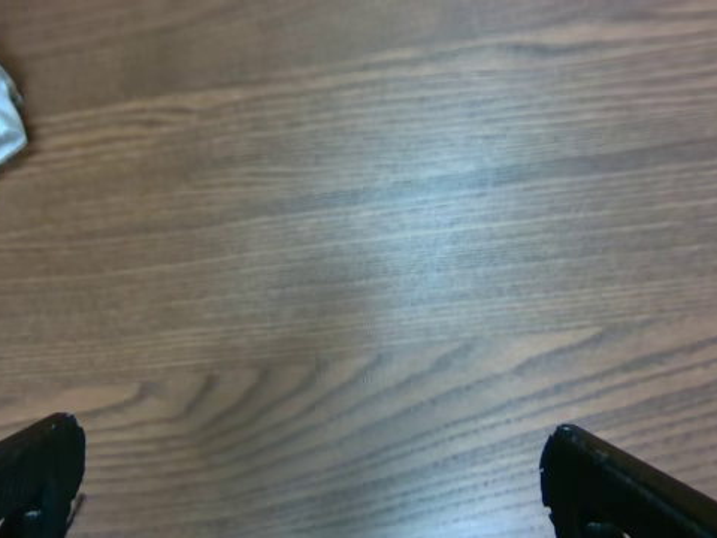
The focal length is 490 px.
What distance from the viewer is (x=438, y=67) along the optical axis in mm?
269

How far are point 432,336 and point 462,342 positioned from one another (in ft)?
0.05

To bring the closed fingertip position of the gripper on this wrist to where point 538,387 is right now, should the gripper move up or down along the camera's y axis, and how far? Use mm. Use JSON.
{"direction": "down", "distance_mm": 28}

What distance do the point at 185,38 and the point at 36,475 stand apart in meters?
0.26

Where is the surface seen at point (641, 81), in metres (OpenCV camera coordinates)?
(0.149, -0.099, 0.269)

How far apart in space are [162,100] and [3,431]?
21.1 centimetres

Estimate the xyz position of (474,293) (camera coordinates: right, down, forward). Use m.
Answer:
(0.061, 0.013, 0.265)

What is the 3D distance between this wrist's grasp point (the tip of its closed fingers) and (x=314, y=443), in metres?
0.18

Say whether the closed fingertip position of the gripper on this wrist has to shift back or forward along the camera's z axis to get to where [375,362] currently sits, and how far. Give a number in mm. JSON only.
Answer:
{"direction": "forward", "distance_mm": 168}

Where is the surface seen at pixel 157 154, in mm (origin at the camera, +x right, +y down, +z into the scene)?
(-114, -65, 267)

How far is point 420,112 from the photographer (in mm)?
268

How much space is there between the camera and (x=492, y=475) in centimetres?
26.1

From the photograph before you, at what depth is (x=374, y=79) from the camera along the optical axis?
0.883ft

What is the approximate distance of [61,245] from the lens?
10.42 inches

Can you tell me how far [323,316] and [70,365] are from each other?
0.15m

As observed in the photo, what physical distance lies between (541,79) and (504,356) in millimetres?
150

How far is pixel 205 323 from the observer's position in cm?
26.3

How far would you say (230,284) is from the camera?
264mm

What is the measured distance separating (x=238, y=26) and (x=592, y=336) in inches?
10.14

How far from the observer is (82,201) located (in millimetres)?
266

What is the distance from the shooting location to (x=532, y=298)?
26.5 centimetres

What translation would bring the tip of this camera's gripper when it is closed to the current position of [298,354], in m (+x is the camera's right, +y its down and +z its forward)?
(-0.024, 0.013, 0.168)
